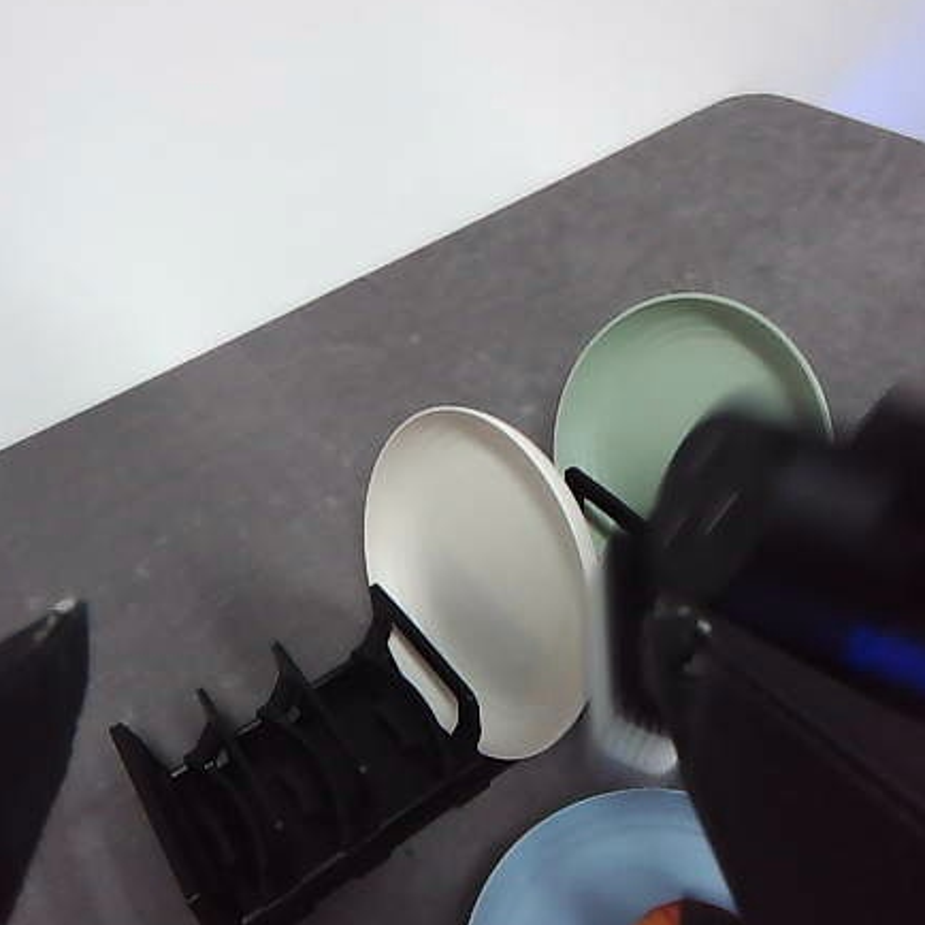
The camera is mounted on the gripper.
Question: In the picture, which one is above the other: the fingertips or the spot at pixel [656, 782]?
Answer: the fingertips

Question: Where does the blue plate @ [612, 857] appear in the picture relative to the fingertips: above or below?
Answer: below

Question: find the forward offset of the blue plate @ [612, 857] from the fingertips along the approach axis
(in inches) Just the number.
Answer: 11.2

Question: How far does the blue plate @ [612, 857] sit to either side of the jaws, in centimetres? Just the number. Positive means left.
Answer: -12.7

